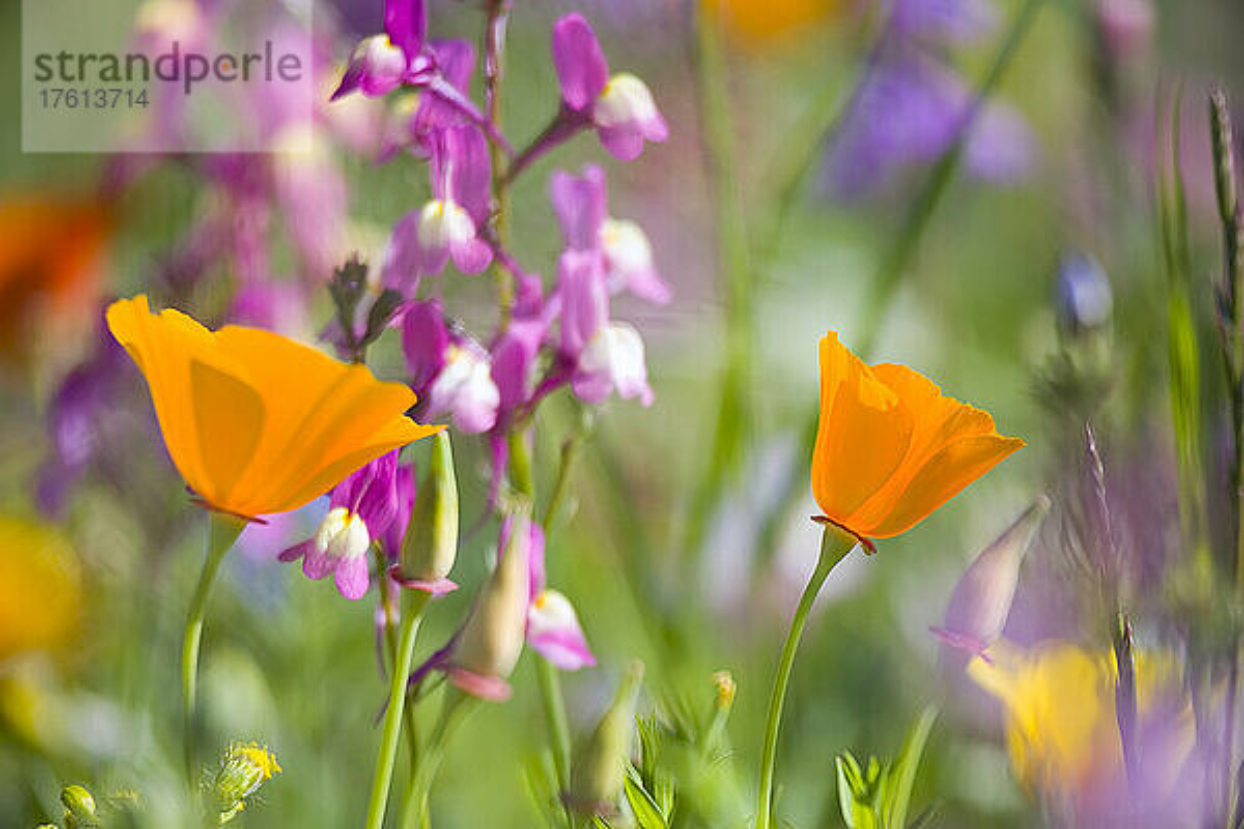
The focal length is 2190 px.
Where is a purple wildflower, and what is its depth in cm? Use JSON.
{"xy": [446, 214], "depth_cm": 32.6}
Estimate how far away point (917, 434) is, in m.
0.30
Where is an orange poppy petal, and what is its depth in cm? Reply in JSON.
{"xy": [162, 380], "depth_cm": 29.8}
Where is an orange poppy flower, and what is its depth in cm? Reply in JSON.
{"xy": [258, 411], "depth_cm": 29.6}
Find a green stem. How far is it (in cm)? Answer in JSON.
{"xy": [195, 626], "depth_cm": 30.1}
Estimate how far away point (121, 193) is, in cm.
48.2
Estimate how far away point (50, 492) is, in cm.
44.2
